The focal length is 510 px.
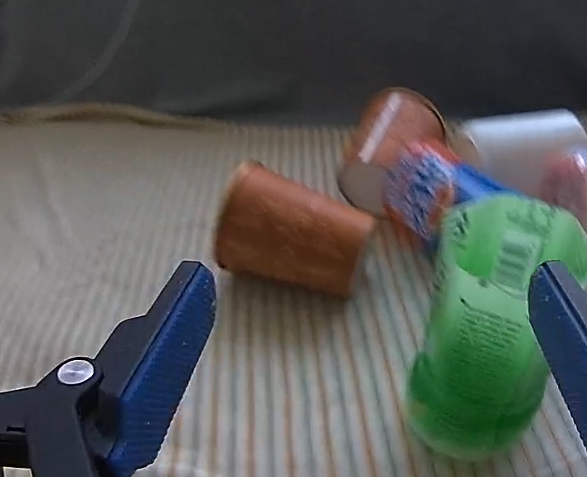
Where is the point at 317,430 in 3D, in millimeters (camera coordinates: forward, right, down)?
(242, 9, 96)

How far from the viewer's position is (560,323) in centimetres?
9.5

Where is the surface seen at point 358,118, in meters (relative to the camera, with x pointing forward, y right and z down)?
(0.535, 0.069, -0.129)

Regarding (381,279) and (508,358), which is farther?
(381,279)

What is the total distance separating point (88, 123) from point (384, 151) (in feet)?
1.048

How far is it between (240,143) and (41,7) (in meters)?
0.272

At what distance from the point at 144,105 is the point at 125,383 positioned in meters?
0.487

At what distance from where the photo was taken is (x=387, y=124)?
0.367 metres

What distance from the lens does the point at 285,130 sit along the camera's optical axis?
19.16 inches

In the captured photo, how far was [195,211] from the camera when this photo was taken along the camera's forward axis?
1.268ft

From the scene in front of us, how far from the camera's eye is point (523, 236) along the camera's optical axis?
0.184m

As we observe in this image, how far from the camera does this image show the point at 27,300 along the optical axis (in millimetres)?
304

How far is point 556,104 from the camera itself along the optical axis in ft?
1.753

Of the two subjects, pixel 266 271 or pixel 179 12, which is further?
pixel 179 12

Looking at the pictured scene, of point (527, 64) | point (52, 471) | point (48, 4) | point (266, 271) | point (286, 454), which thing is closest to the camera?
point (52, 471)

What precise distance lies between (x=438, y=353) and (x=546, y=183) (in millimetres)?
201

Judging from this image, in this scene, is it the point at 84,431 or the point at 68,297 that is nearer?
the point at 84,431

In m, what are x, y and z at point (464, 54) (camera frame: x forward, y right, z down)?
(0.499, 0.183, -0.195)

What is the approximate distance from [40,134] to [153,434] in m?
0.470

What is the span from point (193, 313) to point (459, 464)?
174 mm

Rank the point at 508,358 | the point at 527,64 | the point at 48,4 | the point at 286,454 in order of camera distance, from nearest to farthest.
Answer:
1. the point at 508,358
2. the point at 286,454
3. the point at 48,4
4. the point at 527,64

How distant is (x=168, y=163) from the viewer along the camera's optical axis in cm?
44.2

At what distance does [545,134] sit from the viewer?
0.337m
